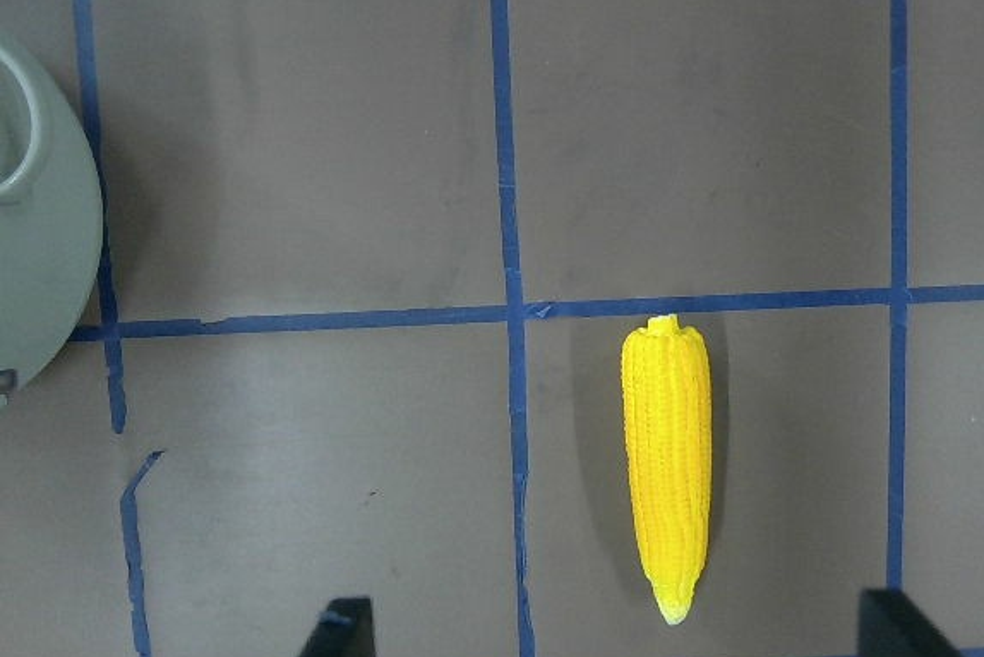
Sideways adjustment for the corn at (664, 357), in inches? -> 1.9 in right
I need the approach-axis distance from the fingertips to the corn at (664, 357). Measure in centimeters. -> 29.0 cm
